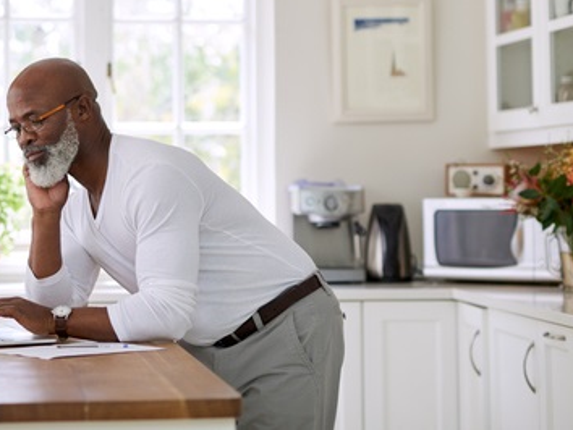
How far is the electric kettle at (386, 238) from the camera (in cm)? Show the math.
Endpoints: (389, 203), (389, 282)
Physical size ≈ 28.3 cm
Size in pixels = 282 - 203 = 79 px
Focal length ≈ 1290 px
Depth = focal length × physical size / size in pixels = 1290 × 28.3 / 79 = 462.1 cm
